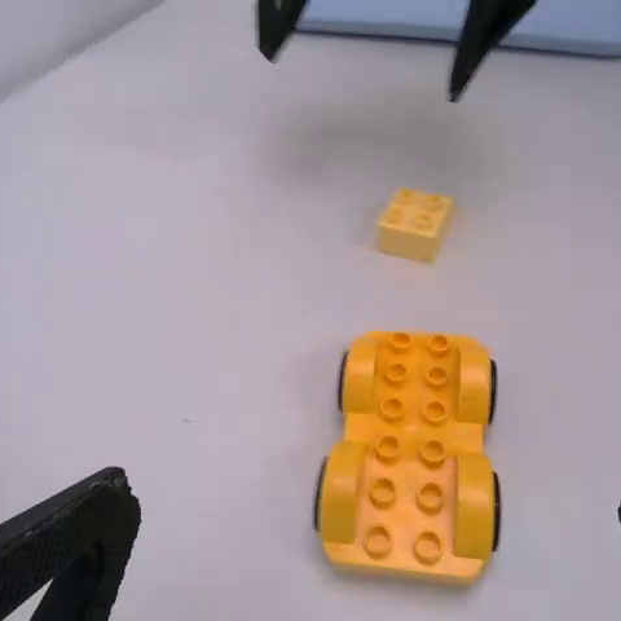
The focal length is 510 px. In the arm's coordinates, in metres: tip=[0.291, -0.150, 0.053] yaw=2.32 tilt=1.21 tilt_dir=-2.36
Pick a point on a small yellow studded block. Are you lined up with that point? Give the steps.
Small yellow studded block: at (413, 225)
Going straight down, the gripper lands at: (404, 619)
Gap right in the picture ~ 0.013 m
Gap up in the picture ~ 0.175 m
Picture right, in the arm's axes = (cos(yaw), sin(yaw)) = (cos(2.32), sin(2.32)) = (-0.681, 0.732)
Picture up, in the arm's axes = (-sin(yaw), cos(yaw)) = (-0.732, -0.681)
Move = gap right * picture right + gap up * picture up = 0.013 * (-0.681, 0.732) + 0.175 * (-0.732, -0.681) = (-0.137, -0.110) m
New position = tip + move = (0.291, -0.150) + (-0.137, -0.110) = (0.154, -0.260) m
Length of the move = sqrt((-0.137)**2 + (-0.110)**2) = 0.176 m
Lined up (within 0.02 m)? 0.176 >= 0.02, so no
